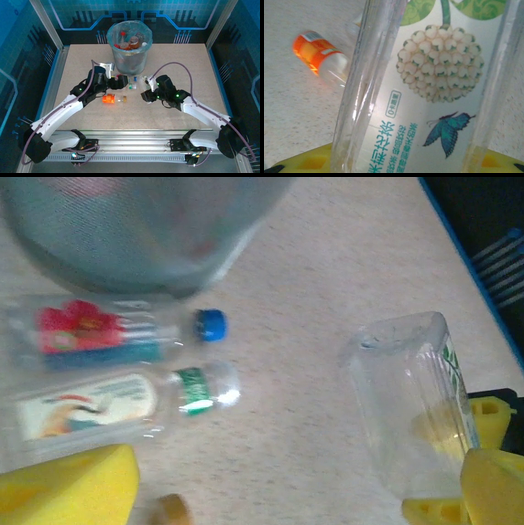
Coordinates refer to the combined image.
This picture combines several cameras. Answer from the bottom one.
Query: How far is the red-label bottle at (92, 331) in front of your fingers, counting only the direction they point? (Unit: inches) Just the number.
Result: 6.2
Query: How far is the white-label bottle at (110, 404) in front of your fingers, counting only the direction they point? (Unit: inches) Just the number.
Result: 4.8
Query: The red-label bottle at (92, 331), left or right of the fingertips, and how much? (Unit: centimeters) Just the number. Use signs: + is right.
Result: -14.9
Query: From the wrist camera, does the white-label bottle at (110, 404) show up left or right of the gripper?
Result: left
